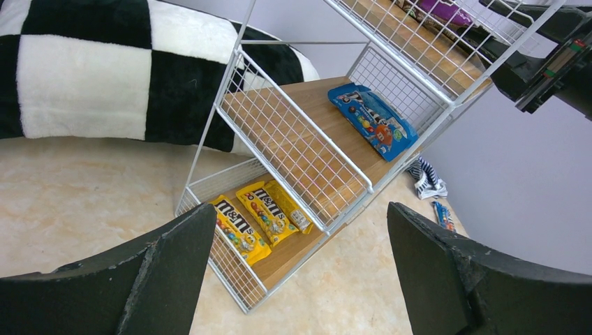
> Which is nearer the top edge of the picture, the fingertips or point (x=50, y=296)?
the fingertips
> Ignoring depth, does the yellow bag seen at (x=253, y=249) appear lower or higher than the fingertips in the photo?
lower
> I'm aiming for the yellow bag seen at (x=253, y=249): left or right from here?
left
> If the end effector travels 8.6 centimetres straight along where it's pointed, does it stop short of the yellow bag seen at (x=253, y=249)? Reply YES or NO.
YES
